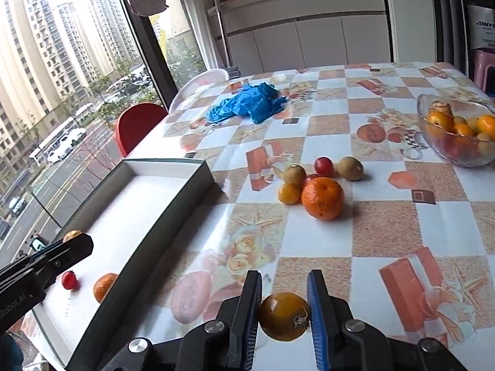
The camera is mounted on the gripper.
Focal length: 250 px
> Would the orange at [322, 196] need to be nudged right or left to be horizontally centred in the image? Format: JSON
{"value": "left"}
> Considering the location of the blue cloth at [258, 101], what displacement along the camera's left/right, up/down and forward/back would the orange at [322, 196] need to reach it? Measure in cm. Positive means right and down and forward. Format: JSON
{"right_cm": -7.8, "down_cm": -18.9, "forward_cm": 20.8}
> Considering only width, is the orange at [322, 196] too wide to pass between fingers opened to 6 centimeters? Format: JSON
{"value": false}
